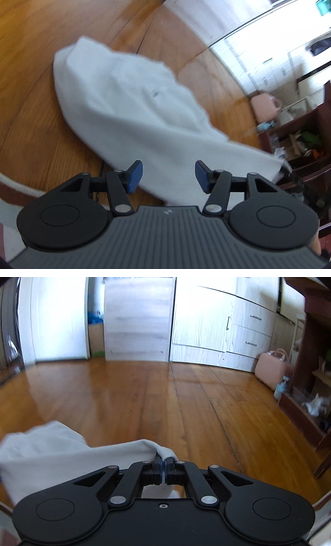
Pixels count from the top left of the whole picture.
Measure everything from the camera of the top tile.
How long would a straight line from the spot at 61,104 to the spot at 253,61 be in m? Answer: Straight-line distance, the spot at 61,104 to the spot at 253,61: 1.230m.
How long would a straight line from the spot at 252,191 to the spot at 242,134 be in m? Answer: Straight-line distance, the spot at 252,191 to the spot at 242,134: 0.669m.
How long would a straight line from the spot at 40,170 to the spot at 75,152 be in m? Answer: Straight-line distance, the spot at 40,170 to the spot at 75,152: 0.049m.
How far is the spot at 252,191 from where the picture was taken in m? Answer: The camera's distance to the spot at 252,191 comes out to 0.071m.
From the camera's point of view, which is nearer: the spot at 75,152 or the spot at 242,134? Answer: Looking at the spot at 75,152 and the spot at 242,134, the camera sits closer to the spot at 75,152.
From this vantage point, how far off is the spot at 61,104 in m? Answer: Seen from the camera, the spot at 61,104 lies at a depth of 0.149m.
